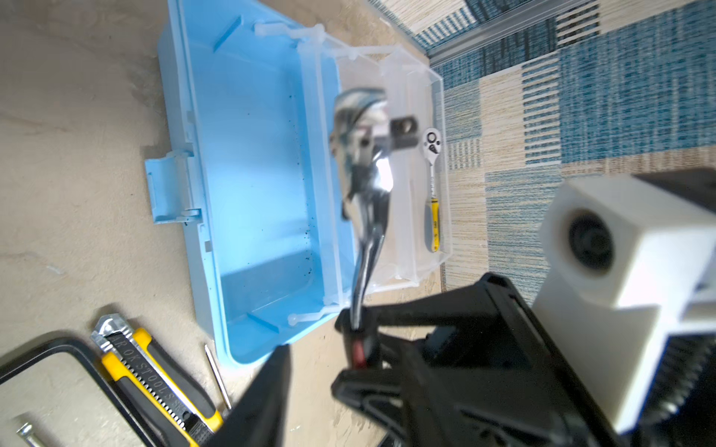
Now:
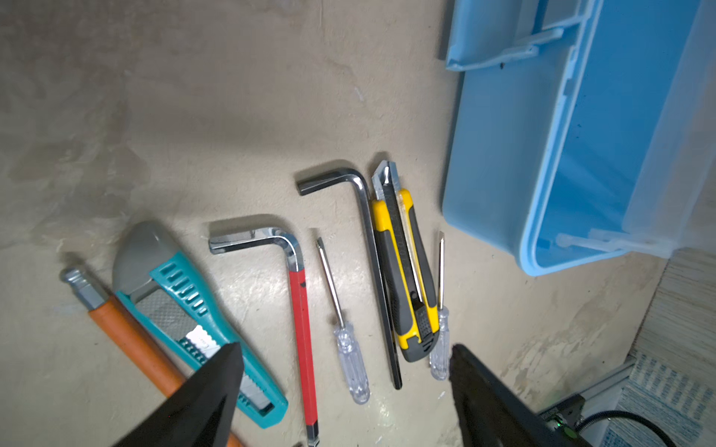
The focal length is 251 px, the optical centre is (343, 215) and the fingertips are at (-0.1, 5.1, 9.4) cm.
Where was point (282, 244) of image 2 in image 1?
out of view
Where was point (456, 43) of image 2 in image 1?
[156, 205]
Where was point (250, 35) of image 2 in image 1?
out of view
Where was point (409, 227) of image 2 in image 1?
[153, 360]
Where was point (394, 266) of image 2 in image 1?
[145, 404]
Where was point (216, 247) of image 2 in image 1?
out of view
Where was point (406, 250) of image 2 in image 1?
[161, 380]
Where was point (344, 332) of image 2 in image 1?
out of view
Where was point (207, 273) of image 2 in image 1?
out of view
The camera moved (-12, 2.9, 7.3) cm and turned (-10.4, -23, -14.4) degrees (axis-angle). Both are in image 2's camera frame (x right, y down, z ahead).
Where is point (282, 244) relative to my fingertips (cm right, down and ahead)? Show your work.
Same point in image 1: out of view, so can't triangulate
Depth ≈ 14.9 cm
Right of the camera = (x - centre x) · depth / focal length = (282 - 343) · 14.9 / 251 = -3.6 cm
Down from the camera = (y - centre y) · depth / focal length = (244 - 215) · 14.9 / 251 = 1.7 cm
Offset = (right, down, depth) - fingertips = (-3.6, 1.7, 14.9) - (-0.1, 5.1, 9.4) = (-3.5, -3.4, 5.5) cm
Is that point where the fingertips would close? no
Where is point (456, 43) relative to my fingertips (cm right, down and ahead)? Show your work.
Same point in image 1: (156, 205)
Lens distortion: small
With the camera's turn undone = (156, 205) rotated by (10.4, 23, 14.4) degrees = (290, 136)
Shift in x = 290 - 456 = -166 px
Pixels from centre = 290 - 343 = -53 px
Depth = (focal length · move right - pixels from centre · move ahead) / shift = (251 · (-12) - (-53) · 7.3) / (-166) = (-3012 - (-386.9)) / (-166) = -2625.1 / (-166) = 15.8 cm
Right of the camera ≈ 7.2 cm
Down from the camera ≈ -10.2 cm
Offset = (right, down, depth) - fingertips = (7.2, -10.2, 15.8) - (-0.1, 5.1, 9.4) = (7.3, -15.3, 6.4) cm
Is that point where the fingertips would close? no
